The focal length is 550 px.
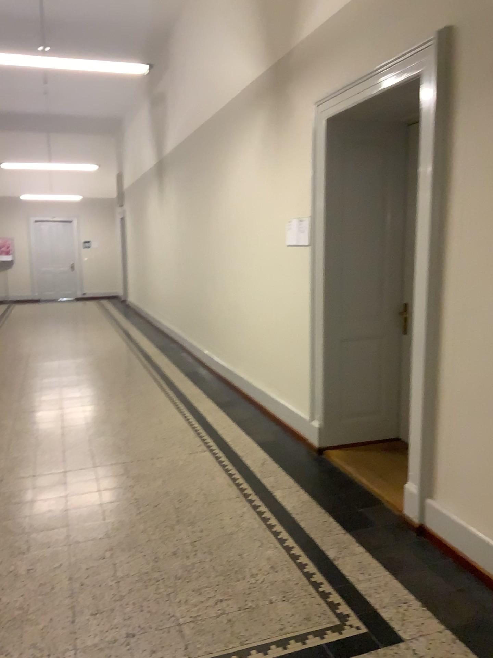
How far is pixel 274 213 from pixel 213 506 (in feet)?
8.30

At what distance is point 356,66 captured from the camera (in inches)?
132

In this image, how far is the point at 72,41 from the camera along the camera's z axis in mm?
3994

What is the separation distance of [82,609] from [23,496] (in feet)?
4.13

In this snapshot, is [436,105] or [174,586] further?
[436,105]

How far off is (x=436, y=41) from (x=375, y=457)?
259 centimetres

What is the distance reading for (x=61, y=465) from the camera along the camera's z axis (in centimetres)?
379

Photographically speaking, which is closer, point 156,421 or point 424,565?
point 424,565

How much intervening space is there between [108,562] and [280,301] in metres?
2.63

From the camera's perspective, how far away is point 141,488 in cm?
343

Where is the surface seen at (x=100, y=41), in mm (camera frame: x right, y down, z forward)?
(-1108, -2138, 4176)

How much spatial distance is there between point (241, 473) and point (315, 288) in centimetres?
136

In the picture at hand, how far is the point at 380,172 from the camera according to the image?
12.7 ft

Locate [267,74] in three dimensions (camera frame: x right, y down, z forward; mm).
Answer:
(185, -2123, 4707)

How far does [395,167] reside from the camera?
12.8ft

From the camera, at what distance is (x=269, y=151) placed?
4.73 m

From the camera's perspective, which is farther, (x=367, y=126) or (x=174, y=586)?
(x=367, y=126)

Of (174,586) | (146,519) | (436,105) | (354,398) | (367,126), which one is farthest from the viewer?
(354,398)

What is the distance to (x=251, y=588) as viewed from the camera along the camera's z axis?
7.95 ft

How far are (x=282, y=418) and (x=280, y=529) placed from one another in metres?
1.69

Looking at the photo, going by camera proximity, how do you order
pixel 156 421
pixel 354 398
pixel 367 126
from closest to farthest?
pixel 367 126 → pixel 354 398 → pixel 156 421

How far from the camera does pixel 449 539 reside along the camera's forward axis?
2699 millimetres

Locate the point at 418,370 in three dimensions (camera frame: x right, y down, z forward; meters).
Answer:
(0.89, 0.25, 2.82)
